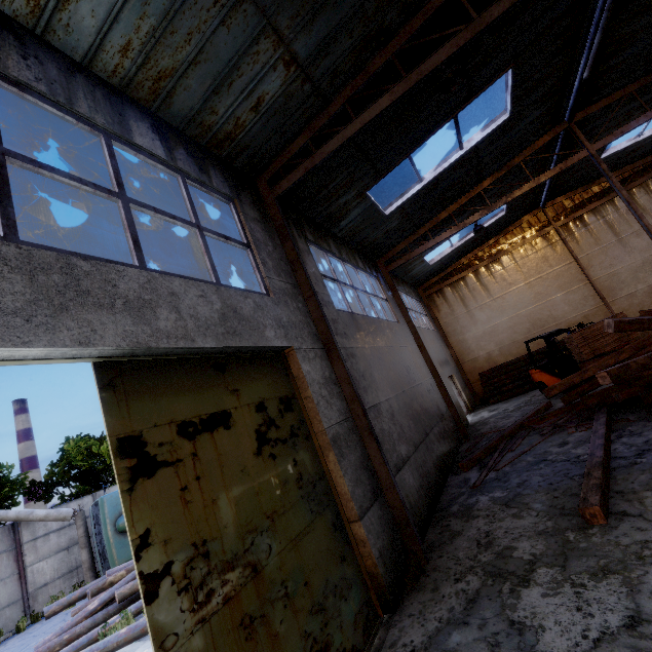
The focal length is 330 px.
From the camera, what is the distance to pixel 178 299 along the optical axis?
12.2ft

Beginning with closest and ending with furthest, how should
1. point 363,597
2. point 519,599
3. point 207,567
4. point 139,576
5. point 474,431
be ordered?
1. point 139,576
2. point 207,567
3. point 519,599
4. point 363,597
5. point 474,431

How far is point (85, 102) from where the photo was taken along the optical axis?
3.97m

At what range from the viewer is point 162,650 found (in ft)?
7.74

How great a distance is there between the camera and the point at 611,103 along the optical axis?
35.4ft

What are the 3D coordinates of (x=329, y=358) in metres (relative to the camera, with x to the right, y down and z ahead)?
(0.05, 0.62, 6.16)

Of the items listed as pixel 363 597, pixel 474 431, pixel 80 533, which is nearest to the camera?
pixel 363 597

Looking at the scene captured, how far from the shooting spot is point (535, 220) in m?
18.6

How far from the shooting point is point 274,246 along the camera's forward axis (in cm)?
647

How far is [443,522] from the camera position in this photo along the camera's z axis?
6.39 m

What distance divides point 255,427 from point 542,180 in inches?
512

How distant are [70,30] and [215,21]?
5.76ft

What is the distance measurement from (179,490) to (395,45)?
7.55m

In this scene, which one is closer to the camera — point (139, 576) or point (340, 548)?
point (139, 576)

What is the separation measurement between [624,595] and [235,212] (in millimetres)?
7111

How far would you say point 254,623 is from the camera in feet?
9.78

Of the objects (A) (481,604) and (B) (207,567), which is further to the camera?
(A) (481,604)

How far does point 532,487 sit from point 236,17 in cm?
917

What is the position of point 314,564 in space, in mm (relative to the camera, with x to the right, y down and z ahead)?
(-136, 2817, 3889)

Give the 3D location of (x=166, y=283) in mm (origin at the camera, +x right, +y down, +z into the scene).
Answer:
(-1793, -473, 3698)

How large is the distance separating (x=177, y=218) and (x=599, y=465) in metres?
7.71

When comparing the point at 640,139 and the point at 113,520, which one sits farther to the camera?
the point at 640,139

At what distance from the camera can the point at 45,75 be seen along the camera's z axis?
364cm
